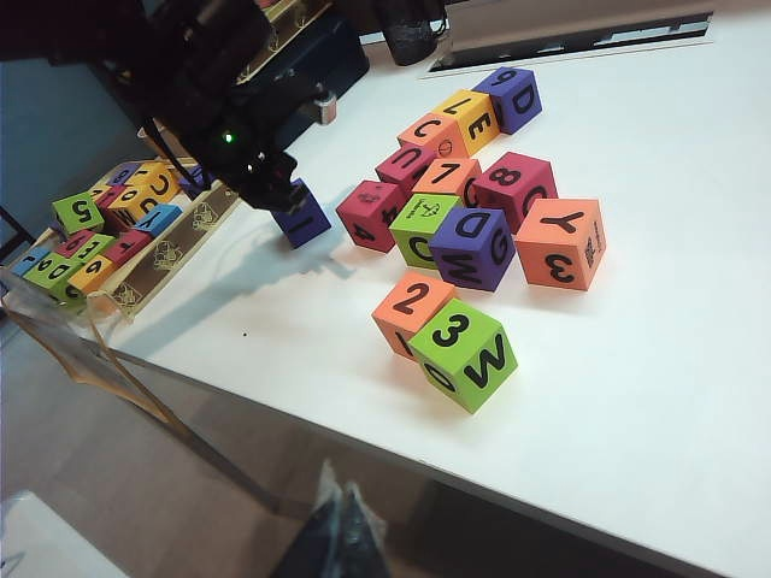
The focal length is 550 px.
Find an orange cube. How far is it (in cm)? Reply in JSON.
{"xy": [560, 237], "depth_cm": 41.0}
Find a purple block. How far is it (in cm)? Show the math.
Location: (472, 246)
Opposite edges: (465, 287), (478, 208)
Span in the image = sqrt((478 - 465)^2 + (287 - 208)^2) = 80 px
Physical span ≈ 6.8 cm
Distance from the camera = focal length * physical span / span in the image = 550 * 6.8 / 80 = 46.8 cm
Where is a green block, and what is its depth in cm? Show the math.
Location: (464, 354)
Opposite edges: (431, 319), (498, 386)
Span in the image = sqrt((498 - 431)^2 + (386 - 319)^2) = 95 px
Physical span ≈ 6.8 cm
Distance from the camera = focal length * physical span / span in the image = 550 * 6.8 / 95 = 39.4 cm
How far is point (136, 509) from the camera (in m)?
1.412
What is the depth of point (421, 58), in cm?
87.5
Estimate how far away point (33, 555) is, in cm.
46.2
